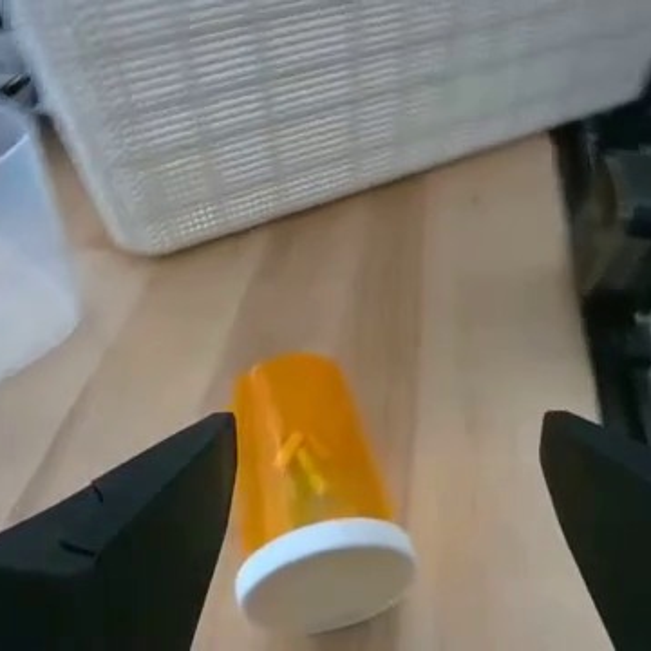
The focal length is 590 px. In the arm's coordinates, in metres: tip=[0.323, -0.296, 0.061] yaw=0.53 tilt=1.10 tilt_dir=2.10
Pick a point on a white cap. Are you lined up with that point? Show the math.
White cap: at (324, 568)
Spot straight below the gripper: (383, 522)
Offset right in the picture ~ -0.014 m
Offset up in the picture ~ -0.009 m
Picture right, in the arm's axes = (cos(yaw), sin(yaw)) = (cos(0.53), sin(0.53)) = (0.863, 0.506)
Picture up, in the arm's axes = (-sin(yaw), cos(yaw)) = (-0.506, 0.863)
Move = offset right * picture right + offset up * picture up = -0.014 * (0.863, 0.506) + (-0.009) * (-0.506, 0.863) = (-0.008, -0.015) m
New position = tip + move = (0.323, -0.296) + (-0.008, -0.015) = (0.315, -0.311) m
Length of the move = sqrt((-0.008)**2 + (-0.015)**2) = 0.017 m
Lined up (within 0.02 m)? 0.017 < 0.02, so yes
